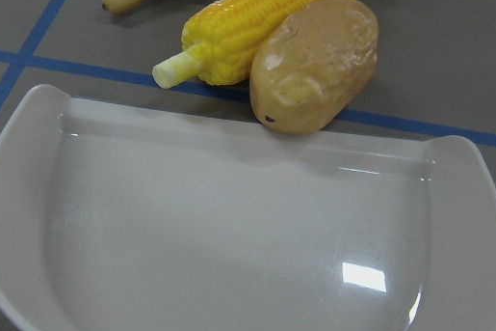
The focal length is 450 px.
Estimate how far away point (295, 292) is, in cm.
20.9
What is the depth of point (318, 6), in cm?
24.5
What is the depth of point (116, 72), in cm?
28.8
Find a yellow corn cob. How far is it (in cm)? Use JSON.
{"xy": [222, 37], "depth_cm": 24.6}
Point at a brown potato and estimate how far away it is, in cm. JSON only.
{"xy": [314, 62], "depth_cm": 22.5}
